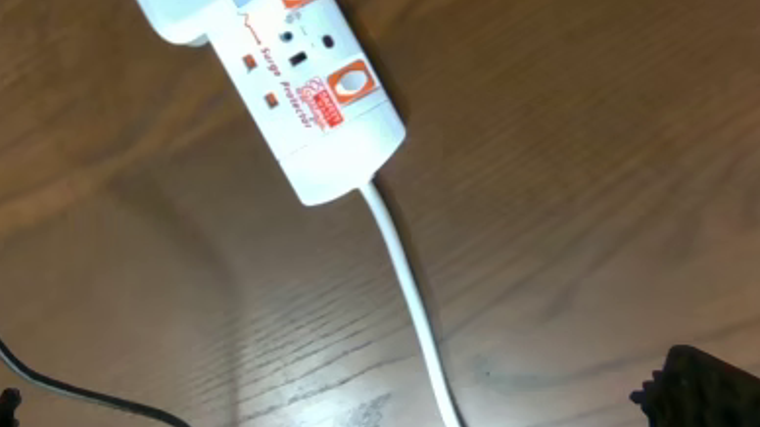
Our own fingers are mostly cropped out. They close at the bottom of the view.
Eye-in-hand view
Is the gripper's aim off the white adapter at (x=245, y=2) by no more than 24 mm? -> no
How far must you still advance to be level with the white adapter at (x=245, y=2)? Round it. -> 10 in
